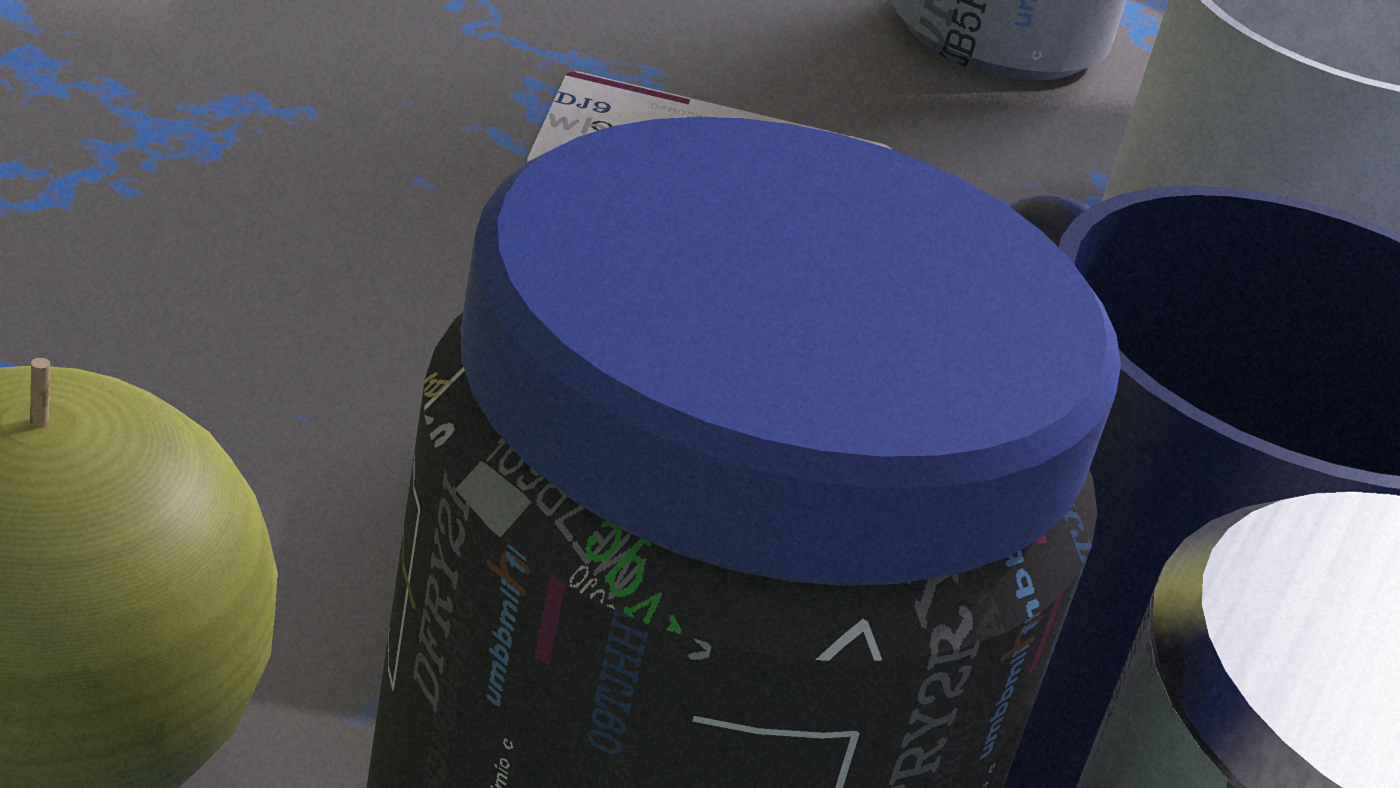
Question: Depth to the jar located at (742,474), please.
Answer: Maybe 19.4 cm.

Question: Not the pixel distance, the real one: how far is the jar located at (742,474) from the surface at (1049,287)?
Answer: Roughly 4.8 cm in a straight line.

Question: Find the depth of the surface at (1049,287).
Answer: It's about 22.6 cm away.

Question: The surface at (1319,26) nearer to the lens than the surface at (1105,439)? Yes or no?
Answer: no

